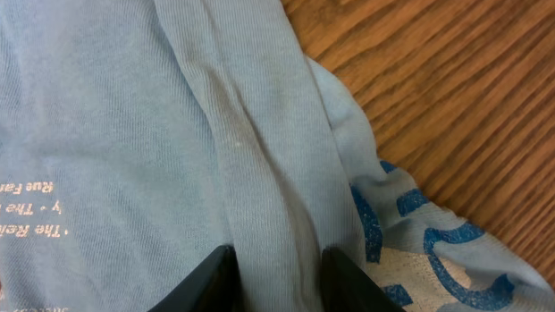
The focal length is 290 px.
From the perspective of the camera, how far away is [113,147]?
4.29 inches

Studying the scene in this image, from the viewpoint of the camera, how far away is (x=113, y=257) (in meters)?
0.10

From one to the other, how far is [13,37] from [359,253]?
159mm

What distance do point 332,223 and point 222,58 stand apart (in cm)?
7.3

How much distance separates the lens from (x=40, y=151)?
11.1 cm

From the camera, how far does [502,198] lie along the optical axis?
10.2 cm

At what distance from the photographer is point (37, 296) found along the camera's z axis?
0.11m

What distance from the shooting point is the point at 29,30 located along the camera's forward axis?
116mm

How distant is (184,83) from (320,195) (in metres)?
0.07

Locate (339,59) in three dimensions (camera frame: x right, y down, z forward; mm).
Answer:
(25, -39, 117)

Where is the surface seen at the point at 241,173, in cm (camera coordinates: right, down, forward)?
(-1.2, 0.6, 10.0)

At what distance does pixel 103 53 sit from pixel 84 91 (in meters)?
0.02

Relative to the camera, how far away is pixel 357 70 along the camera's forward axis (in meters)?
0.12

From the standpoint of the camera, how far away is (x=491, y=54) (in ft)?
0.36

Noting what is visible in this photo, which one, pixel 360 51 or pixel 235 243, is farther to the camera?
pixel 360 51

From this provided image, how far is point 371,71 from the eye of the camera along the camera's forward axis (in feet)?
0.38

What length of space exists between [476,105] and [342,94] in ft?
0.17

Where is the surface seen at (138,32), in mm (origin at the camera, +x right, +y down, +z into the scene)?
(-55, -48, 113)

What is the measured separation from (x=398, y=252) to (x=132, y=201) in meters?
0.10
